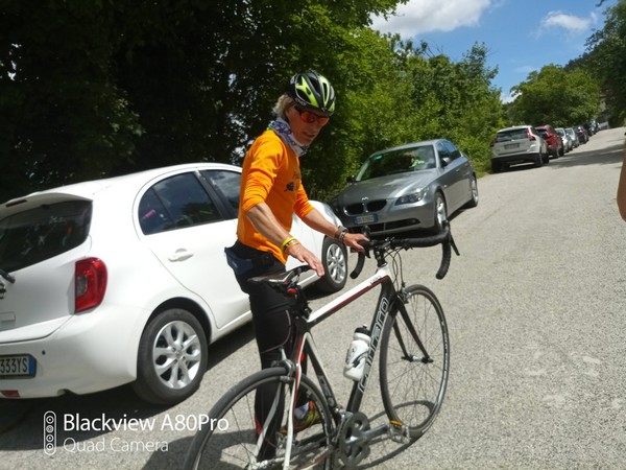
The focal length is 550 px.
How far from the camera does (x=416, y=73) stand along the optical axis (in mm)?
25609

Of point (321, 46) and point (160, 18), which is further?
point (321, 46)

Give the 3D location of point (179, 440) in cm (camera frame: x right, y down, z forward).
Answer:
(-84, 130, 347)

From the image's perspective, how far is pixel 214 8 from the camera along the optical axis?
32.4 feet

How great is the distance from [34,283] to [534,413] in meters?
3.22

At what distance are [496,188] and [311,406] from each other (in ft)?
45.2

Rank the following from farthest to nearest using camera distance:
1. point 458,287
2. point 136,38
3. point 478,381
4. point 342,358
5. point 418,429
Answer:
point 136,38, point 458,287, point 342,358, point 478,381, point 418,429

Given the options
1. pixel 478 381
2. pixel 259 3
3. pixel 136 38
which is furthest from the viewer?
pixel 259 3

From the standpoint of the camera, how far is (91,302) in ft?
11.5

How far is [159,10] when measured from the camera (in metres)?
8.62

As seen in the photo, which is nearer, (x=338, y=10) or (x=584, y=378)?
(x=584, y=378)

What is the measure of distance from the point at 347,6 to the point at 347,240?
7756mm

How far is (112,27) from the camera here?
7875 millimetres

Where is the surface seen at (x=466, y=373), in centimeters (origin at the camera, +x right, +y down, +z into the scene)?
(108, 97, 382)

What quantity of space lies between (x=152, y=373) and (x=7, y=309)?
105 cm

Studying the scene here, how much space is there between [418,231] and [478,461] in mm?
6518

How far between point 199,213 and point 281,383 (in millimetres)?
2604

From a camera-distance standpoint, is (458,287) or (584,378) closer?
(584,378)

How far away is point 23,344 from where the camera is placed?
3.49m

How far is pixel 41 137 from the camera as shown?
7488mm

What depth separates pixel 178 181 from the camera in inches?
183

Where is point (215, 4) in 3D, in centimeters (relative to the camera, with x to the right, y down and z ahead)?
(-176, -415, 987)

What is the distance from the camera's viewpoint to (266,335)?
263 cm
